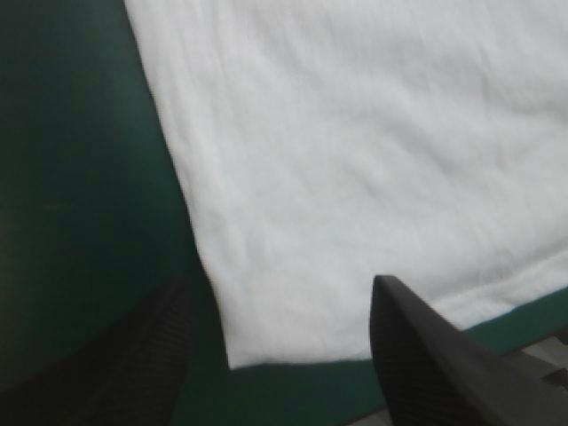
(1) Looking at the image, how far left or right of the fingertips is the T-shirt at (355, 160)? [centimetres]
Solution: It's 3.2 cm right.
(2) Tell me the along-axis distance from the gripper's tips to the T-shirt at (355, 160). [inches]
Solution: About 3.3 in along the axis.
